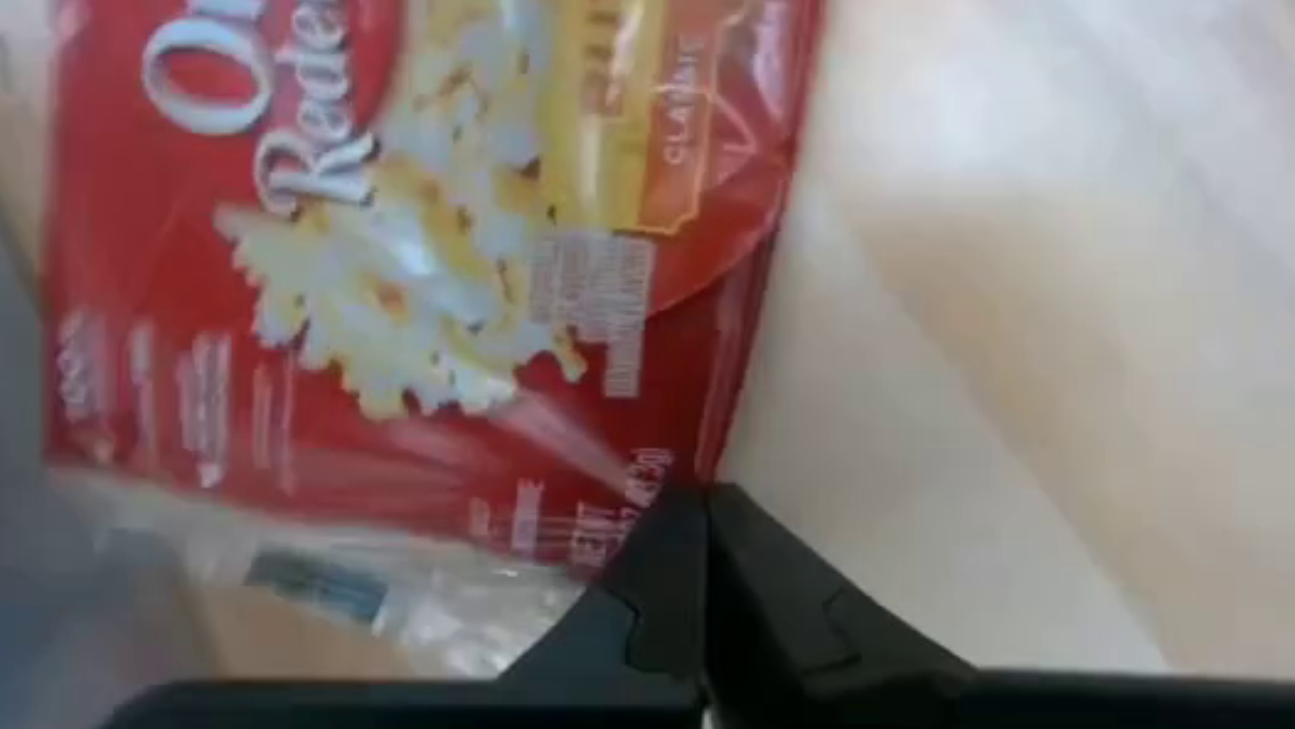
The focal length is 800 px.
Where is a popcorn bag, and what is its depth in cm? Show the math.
Location: (427, 144)
Edge pixels: (52, 214), (768, 257)
Size in pixels = sqrt((768 - 52)^2 + (257 - 214)^2) = 717 px
Physical size: about 10.3 cm
Depth = focal length * physical size / size in pixels = 800 * 10.3 / 717 = 11.5 cm
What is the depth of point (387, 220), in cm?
10.9
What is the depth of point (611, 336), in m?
0.11
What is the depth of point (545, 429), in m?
0.11
